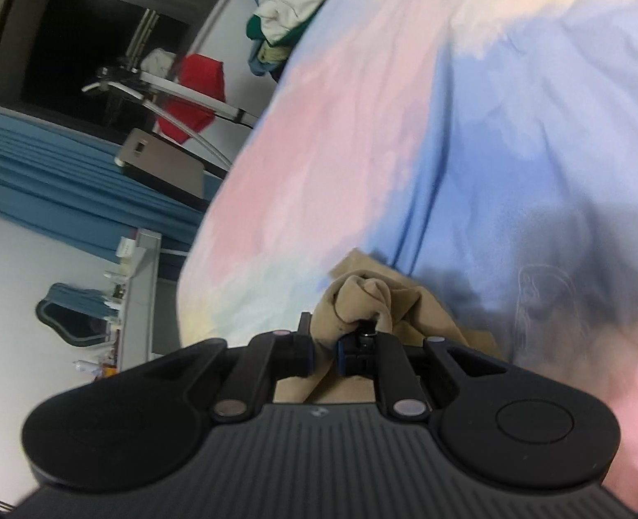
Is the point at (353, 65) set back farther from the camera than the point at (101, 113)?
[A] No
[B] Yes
[A] No

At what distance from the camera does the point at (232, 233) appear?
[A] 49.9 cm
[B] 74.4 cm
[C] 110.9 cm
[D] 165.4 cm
[A] 49.9 cm

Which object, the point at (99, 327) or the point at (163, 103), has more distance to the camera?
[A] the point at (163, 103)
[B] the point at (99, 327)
[B] the point at (99, 327)

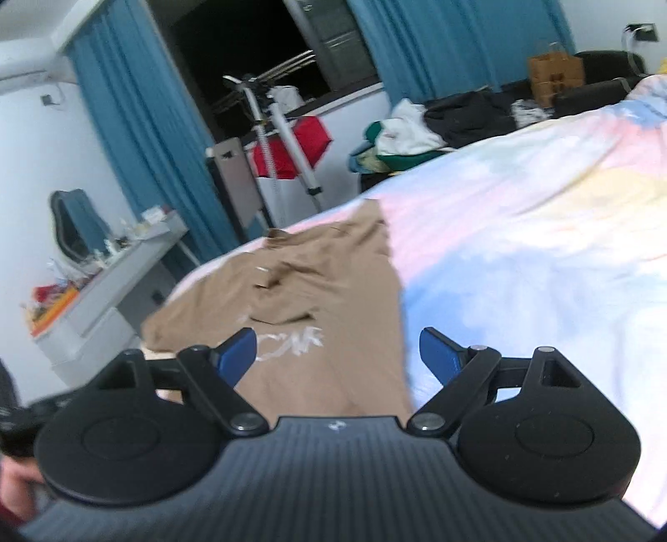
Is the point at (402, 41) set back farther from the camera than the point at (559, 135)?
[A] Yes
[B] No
[A] Yes

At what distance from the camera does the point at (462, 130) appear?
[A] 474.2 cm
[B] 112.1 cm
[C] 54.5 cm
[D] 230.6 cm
[B] 112.1 cm

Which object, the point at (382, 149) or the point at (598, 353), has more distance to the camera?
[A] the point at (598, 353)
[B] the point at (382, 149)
[B] the point at (382, 149)

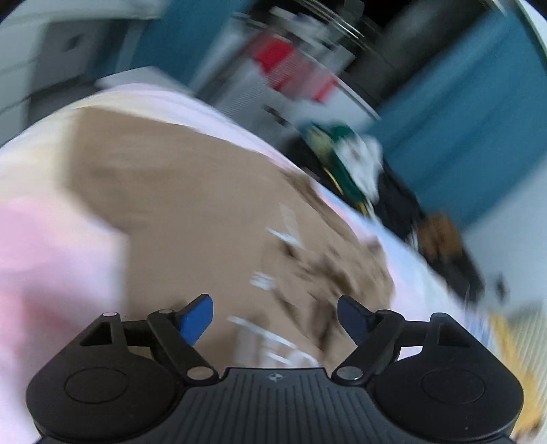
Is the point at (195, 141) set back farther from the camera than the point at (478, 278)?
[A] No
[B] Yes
[A] No

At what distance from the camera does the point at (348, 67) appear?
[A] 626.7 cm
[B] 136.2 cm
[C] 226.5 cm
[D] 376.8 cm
[B] 136.2 cm

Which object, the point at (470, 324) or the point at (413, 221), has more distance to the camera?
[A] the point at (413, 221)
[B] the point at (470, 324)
[A] the point at (413, 221)

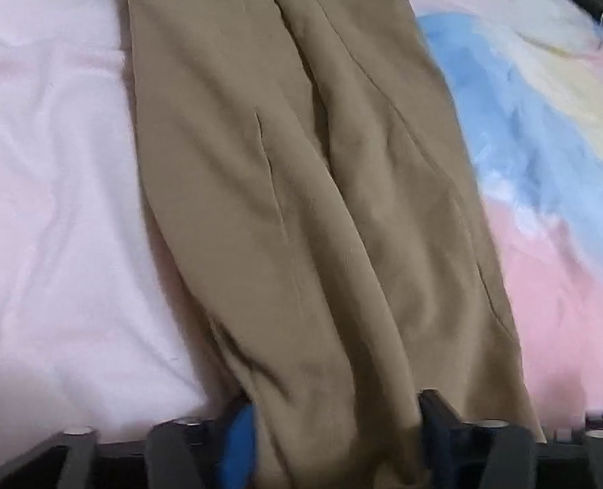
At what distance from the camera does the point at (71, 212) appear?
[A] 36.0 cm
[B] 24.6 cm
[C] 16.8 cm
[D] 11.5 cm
[C] 16.8 cm

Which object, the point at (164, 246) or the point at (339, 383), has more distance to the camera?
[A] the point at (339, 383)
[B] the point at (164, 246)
[B] the point at (164, 246)

